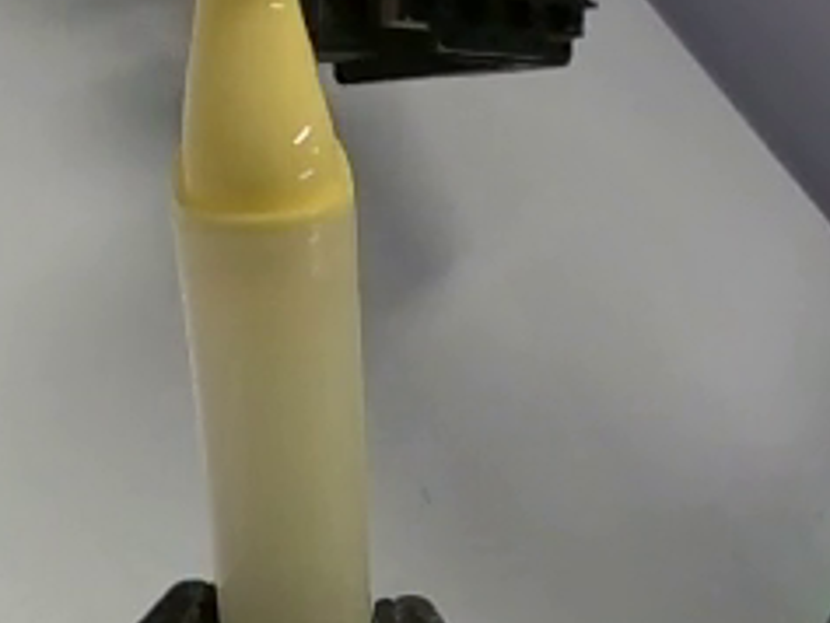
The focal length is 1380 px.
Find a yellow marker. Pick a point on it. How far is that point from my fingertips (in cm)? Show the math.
Where the fingertips would meet: at (303, 616), depth: about 14.9 cm
Yellow marker: at (264, 187), depth: about 10.3 cm
Forward = object depth - fingertip depth = 10.3 - 14.9 = -4.6 cm
Right of the fingertips: about -0.1 cm
Down from the fingertips: about -3.7 cm
Distance = sqrt(forward^2 + right^2 + down^2) = sqrt((-4.6)^2 + (-0.1)^2 + (-3.7)^2) = 5.9 cm
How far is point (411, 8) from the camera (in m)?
0.365
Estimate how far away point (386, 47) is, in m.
0.390
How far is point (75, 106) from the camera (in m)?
0.409
